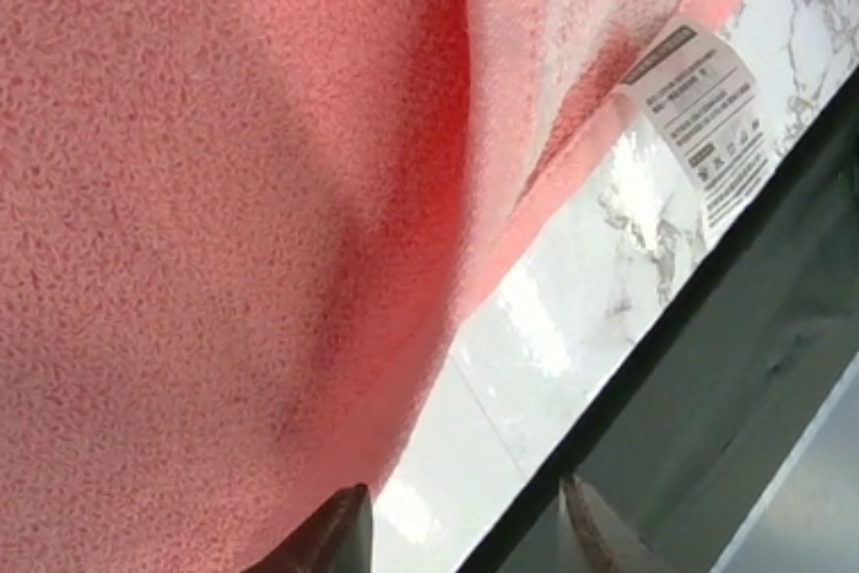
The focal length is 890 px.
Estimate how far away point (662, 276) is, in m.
0.254
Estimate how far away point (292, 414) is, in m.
0.163
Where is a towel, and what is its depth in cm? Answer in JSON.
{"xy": [142, 148], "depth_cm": 12.6}
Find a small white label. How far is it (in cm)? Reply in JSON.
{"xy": [691, 85], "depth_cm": 19.2}
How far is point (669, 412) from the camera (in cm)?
27.9
